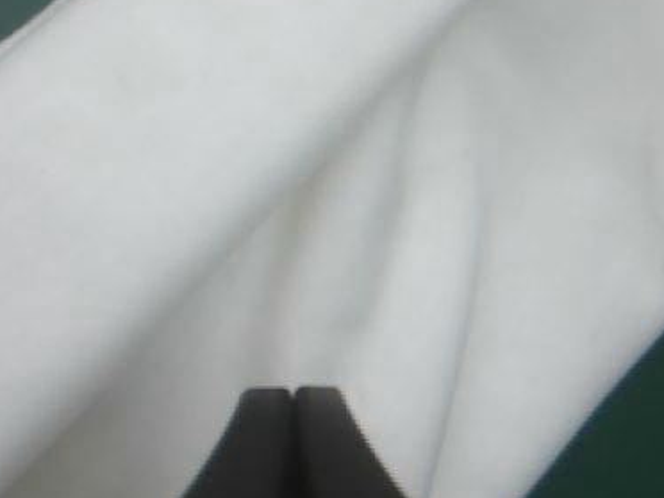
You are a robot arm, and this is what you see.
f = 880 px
farther of pixel <479, 240> and the white cloth at <175, 191> - pixel <479, 240>
farther of pixel <229, 273> and pixel <254, 145> - pixel <229, 273>
farther of pixel <197, 138> and pixel <363, 411> - pixel <363, 411>
true distance pixel <229, 273> to the white cloth at <175, 191> - 1 inch
pixel <282, 132> depth - 6 inches
